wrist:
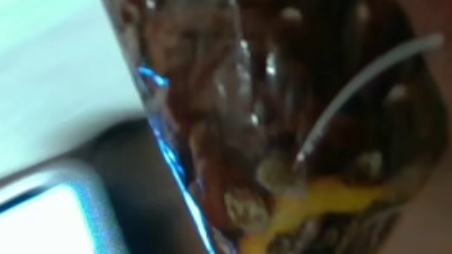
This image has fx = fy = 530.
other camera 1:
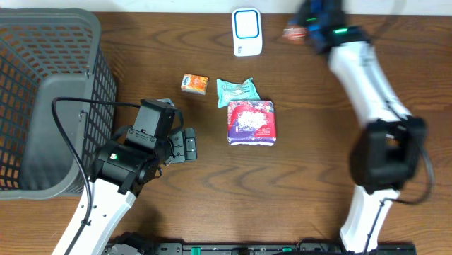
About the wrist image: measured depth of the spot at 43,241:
35.6 cm
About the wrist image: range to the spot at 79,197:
35.7 cm
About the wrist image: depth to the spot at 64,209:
35.7 cm
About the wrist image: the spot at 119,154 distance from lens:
37.7 cm
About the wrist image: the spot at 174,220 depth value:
34.3 cm
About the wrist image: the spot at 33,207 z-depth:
36.7 cm
